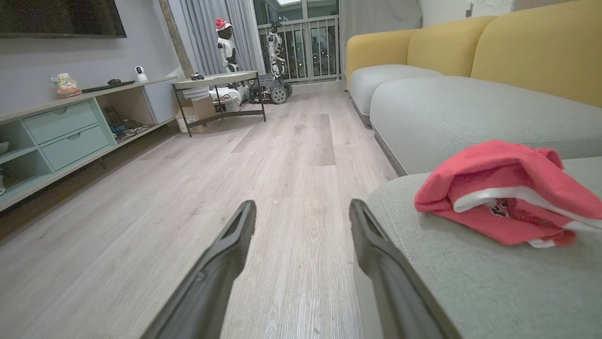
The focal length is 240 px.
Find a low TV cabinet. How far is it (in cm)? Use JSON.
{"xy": [60, 131], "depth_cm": 127.8}
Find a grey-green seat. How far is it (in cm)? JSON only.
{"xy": [470, 278], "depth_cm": 25.2}
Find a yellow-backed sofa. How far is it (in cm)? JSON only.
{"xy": [470, 52], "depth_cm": 150.1}
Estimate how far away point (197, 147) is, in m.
1.923
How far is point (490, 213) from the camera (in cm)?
29.1
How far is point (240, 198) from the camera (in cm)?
113.9
